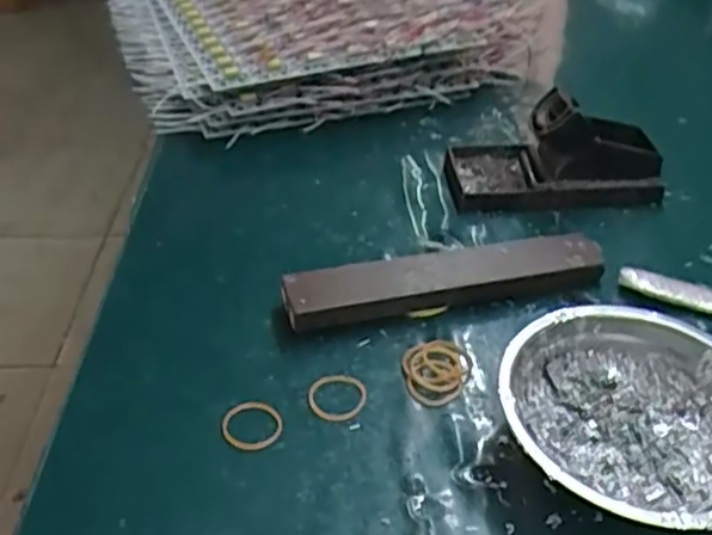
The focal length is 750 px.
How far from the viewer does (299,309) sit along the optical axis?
0.42 meters

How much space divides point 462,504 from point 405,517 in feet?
0.09

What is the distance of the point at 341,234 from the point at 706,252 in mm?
244

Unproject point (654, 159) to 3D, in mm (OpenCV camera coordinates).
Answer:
(214, -78, 538)

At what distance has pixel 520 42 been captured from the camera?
26.64 inches

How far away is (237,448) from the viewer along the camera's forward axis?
374mm

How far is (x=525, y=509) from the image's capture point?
348mm

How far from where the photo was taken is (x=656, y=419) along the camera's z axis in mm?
381

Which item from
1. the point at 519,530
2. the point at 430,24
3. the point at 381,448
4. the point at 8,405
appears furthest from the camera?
the point at 8,405

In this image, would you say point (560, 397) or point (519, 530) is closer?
point (519, 530)

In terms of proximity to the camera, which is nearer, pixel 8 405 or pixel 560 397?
pixel 560 397

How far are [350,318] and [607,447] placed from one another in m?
0.15

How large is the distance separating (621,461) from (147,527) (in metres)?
0.22

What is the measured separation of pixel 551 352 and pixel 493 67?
14.69 inches

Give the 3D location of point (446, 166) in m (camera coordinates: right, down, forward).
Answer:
(0.068, -0.076, 0.562)

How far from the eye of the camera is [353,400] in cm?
39.7

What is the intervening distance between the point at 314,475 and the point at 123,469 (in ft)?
0.30

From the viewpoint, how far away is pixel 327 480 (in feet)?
1.18

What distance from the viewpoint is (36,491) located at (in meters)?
0.36

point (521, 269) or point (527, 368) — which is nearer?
point (527, 368)

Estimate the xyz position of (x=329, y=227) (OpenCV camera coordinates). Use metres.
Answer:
(-0.019, -0.028, 0.529)

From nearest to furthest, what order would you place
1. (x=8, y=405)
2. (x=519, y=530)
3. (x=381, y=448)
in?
1. (x=519, y=530)
2. (x=381, y=448)
3. (x=8, y=405)

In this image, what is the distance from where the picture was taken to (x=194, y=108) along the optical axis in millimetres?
607
